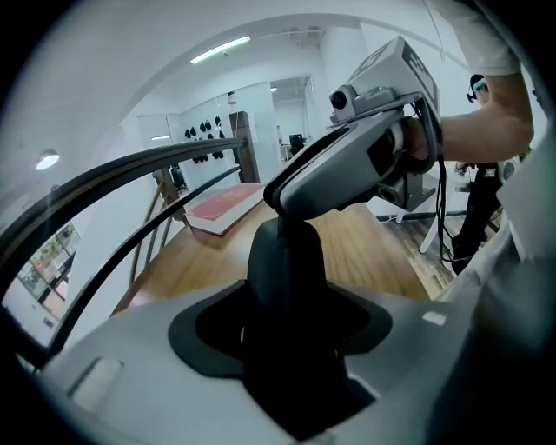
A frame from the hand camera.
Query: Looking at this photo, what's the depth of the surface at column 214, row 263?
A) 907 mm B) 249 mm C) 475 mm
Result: B)
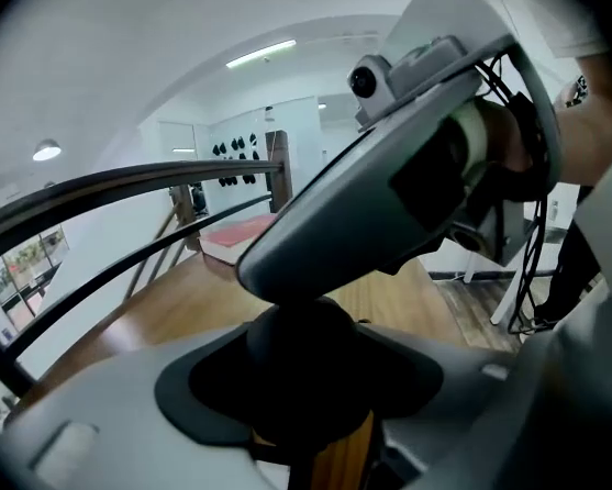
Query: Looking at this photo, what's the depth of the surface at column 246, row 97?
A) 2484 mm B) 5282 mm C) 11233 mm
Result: A)
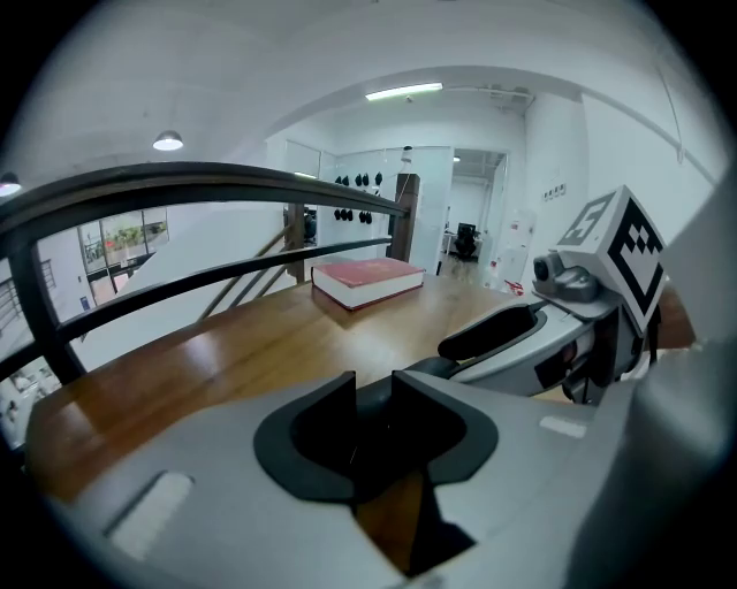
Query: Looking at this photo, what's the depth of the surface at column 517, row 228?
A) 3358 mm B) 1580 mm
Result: B)
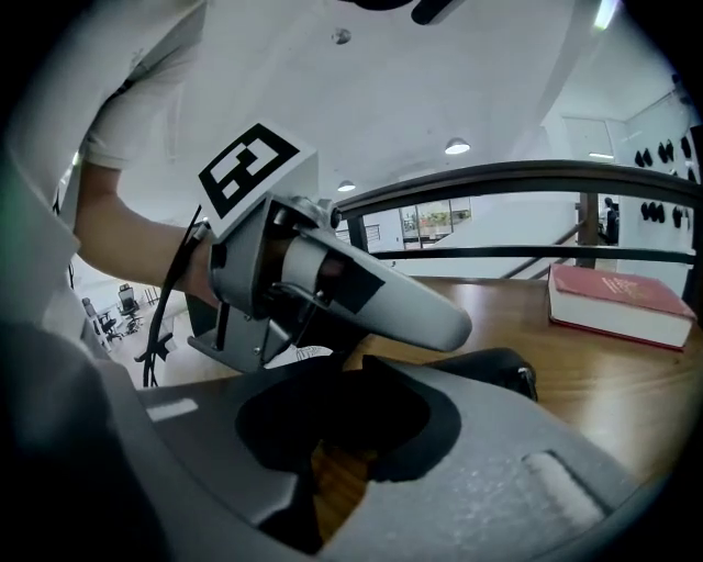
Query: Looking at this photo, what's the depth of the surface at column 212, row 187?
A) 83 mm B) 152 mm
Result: A)
